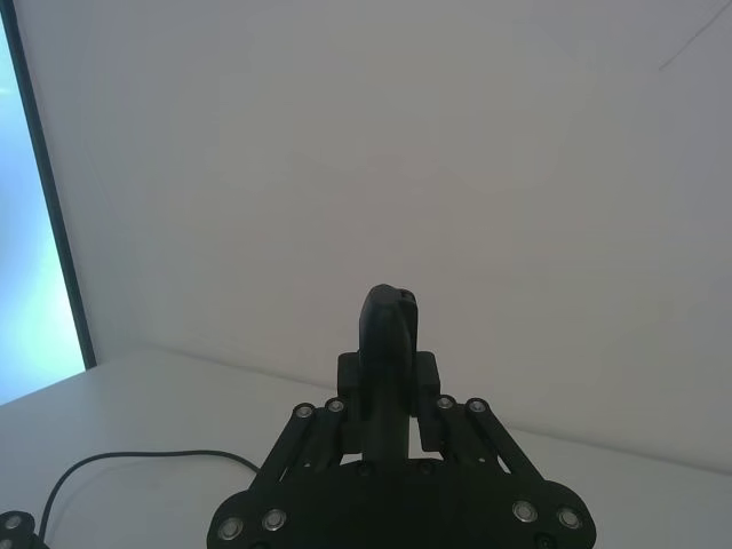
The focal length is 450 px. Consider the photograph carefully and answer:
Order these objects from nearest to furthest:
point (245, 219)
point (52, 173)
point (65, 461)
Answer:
point (65, 461), point (245, 219), point (52, 173)

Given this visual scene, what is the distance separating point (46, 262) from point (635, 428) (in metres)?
1.022

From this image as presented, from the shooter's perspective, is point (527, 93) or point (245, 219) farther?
point (245, 219)

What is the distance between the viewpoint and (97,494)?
0.446 meters

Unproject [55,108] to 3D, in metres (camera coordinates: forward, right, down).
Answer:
(0.770, -0.532, -0.288)

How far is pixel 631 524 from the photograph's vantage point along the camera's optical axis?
37.6 cm

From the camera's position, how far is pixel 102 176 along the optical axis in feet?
2.494

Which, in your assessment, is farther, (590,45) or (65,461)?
(65,461)

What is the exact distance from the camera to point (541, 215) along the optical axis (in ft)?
1.490

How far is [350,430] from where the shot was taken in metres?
0.143

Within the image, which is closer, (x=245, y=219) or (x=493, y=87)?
(x=493, y=87)

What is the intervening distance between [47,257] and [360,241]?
27.66 inches

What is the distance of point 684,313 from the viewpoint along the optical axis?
0.419 meters

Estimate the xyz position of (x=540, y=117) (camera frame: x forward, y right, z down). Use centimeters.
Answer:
(42.9, 16.9, -15.1)

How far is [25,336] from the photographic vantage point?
92.0cm

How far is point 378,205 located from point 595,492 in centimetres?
36.8

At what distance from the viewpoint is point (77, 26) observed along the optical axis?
686mm

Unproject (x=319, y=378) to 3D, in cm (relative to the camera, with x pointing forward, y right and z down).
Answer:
(65.7, -6.4, 15.0)

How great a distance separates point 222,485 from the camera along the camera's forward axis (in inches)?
17.37

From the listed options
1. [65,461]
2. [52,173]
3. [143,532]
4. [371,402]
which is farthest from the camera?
[52,173]

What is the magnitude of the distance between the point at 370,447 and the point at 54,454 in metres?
0.542

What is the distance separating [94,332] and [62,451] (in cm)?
46.1

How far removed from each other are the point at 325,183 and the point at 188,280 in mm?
321
